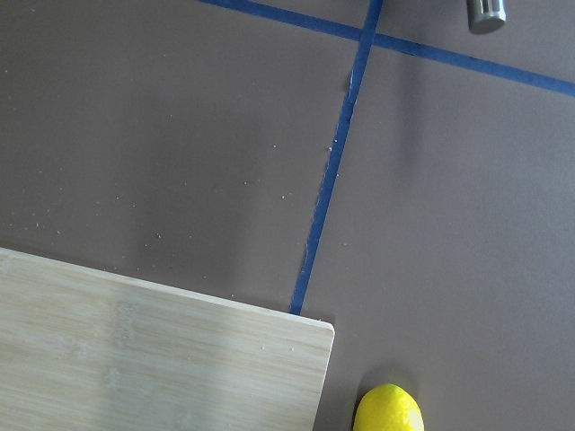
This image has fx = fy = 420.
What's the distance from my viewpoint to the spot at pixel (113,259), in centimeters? 35.9
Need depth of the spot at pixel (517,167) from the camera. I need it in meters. 0.346
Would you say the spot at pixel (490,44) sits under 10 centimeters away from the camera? No.
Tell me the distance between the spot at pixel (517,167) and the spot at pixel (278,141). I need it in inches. 7.9
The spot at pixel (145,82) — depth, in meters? 0.348
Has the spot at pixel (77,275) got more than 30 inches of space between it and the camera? No.
